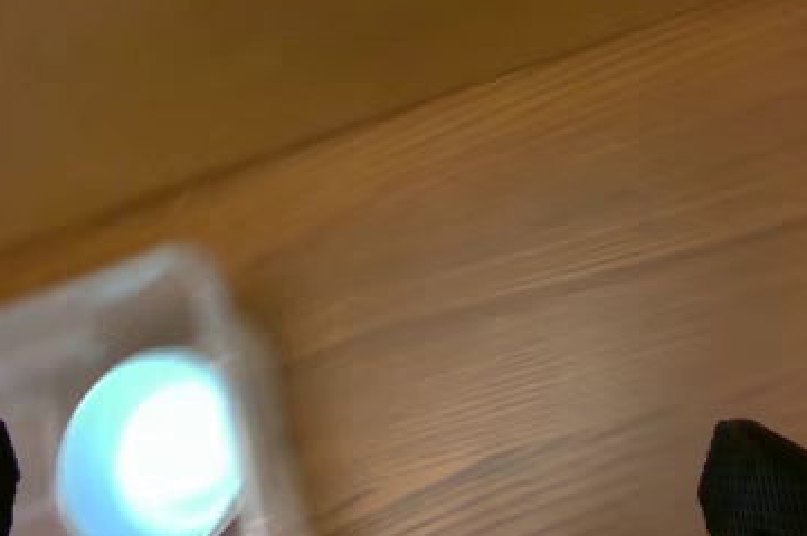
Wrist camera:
Q1. Estimate the sideways and vertical offset of the light blue bowl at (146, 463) from the gripper's line of sight. Report lengths in mm. Format: JSON Count right and up as positive.
A1. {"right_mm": -135, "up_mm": -289}

Q2. how much further forward from fingertips to the light blue bowl
Report lengths in mm. Format: JSON
A2. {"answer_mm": 289}

